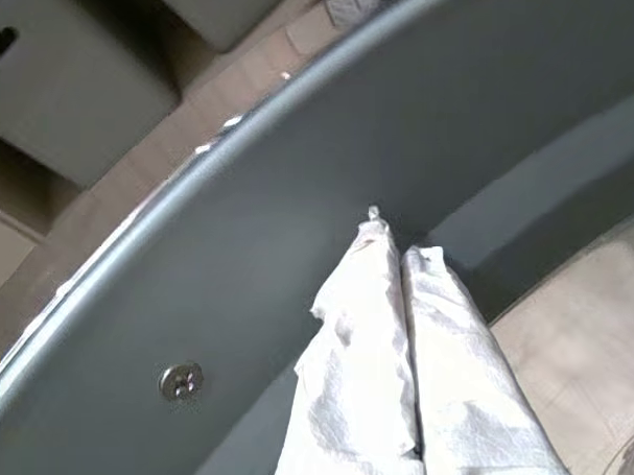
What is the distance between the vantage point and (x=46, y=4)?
0.963 meters

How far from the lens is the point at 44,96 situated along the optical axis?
103.2cm

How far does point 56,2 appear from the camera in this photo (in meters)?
0.967

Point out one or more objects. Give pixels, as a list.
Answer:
- open washer door (106, 351)

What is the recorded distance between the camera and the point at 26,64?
39.25 inches

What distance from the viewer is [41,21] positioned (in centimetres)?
97.2
